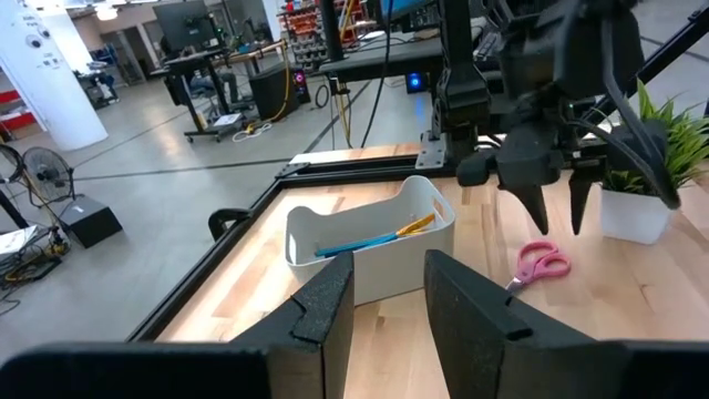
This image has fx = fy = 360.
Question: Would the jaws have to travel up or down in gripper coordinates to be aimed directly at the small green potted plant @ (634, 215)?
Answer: Down.

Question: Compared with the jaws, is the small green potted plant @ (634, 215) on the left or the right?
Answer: Right.

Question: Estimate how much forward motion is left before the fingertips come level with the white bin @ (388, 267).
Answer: Around 0.251 m.

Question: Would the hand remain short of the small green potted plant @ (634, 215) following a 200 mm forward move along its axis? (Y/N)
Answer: Y.

